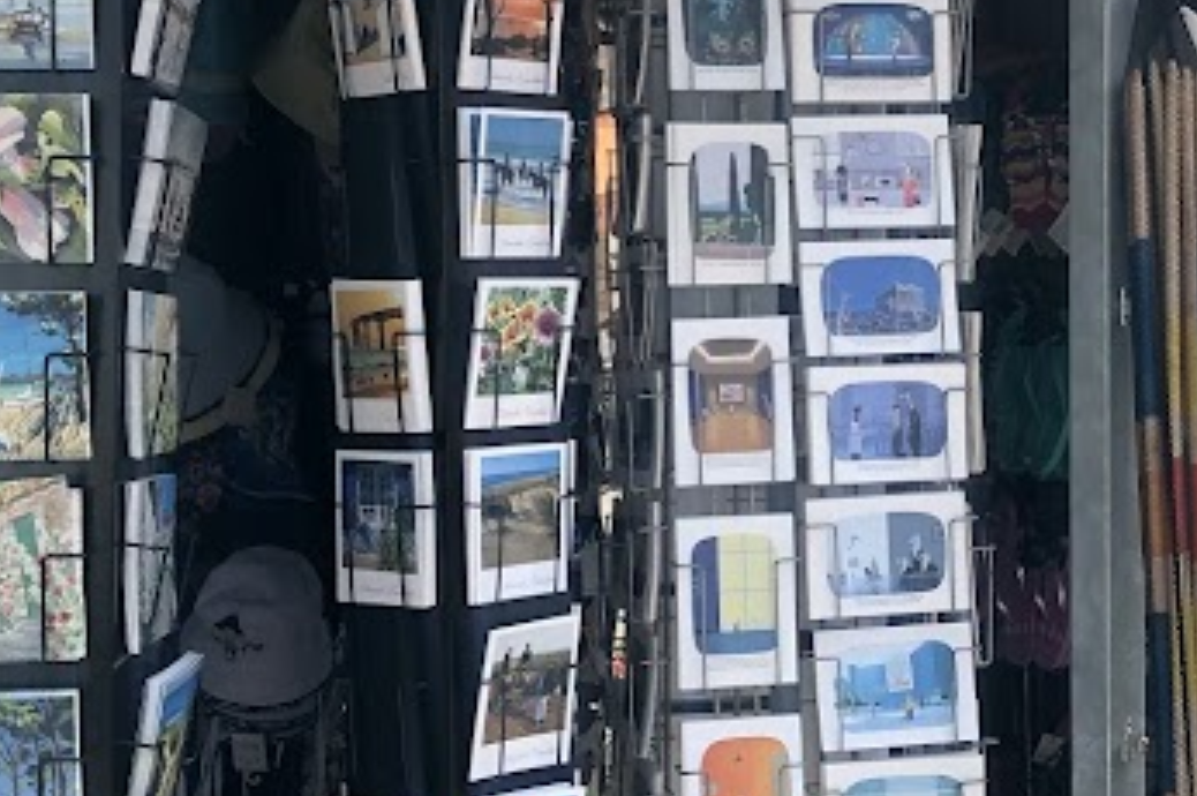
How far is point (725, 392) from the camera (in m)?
2.768
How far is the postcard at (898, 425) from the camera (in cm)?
280.5
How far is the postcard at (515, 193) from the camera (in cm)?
262.9
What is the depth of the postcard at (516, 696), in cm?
262.7
